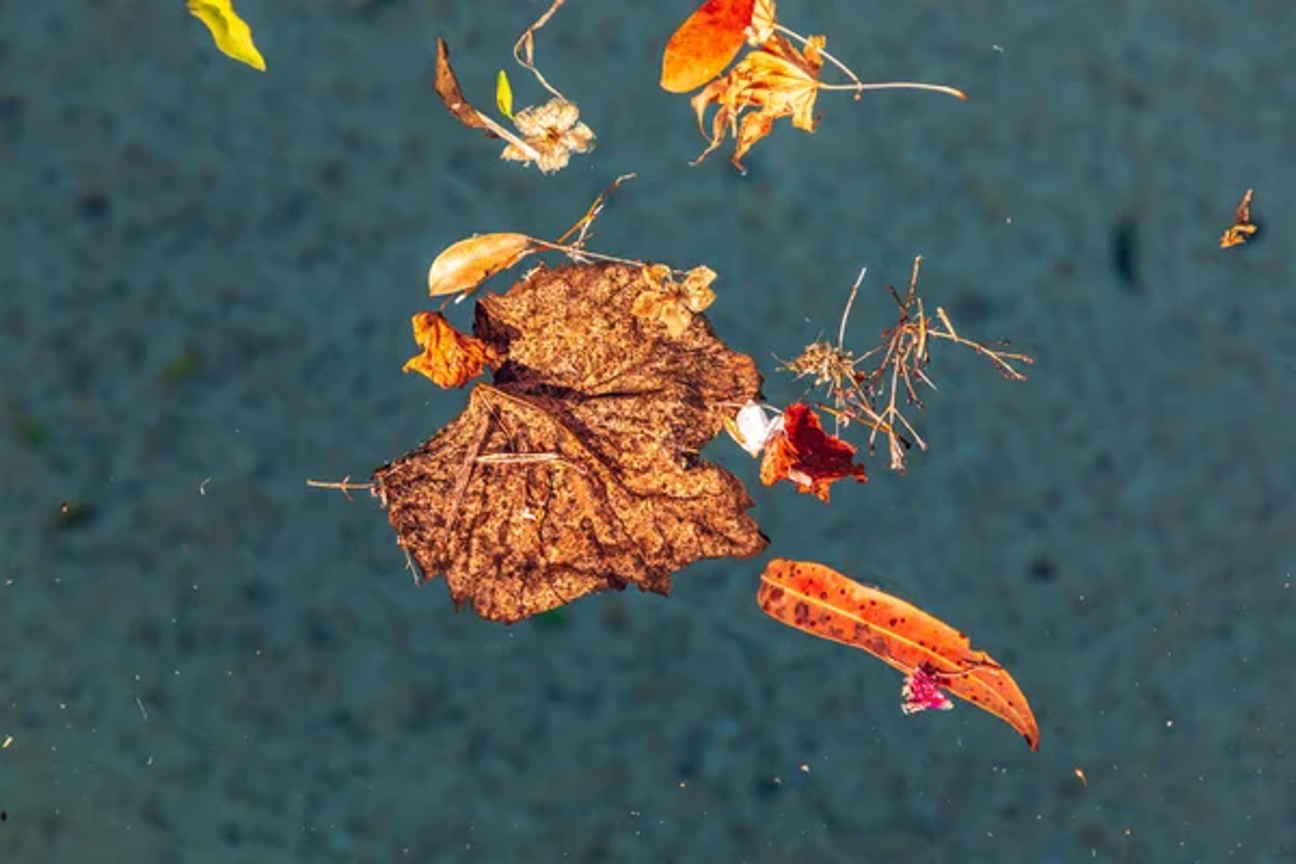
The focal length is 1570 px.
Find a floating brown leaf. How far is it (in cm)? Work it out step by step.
Location: (577, 454)
Endpoints: (422, 579), (711, 333)
Apparent size = √((711 − 422)² + (579 − 333)²) = 380 px
Actual size ≈ 11.0 cm
Distance = focal length × actual size / apparent size = 1570 × 11.0 / 380 = 45.4 cm
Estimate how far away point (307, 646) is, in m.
0.469
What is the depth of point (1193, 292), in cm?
46.3
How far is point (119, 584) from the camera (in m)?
0.470
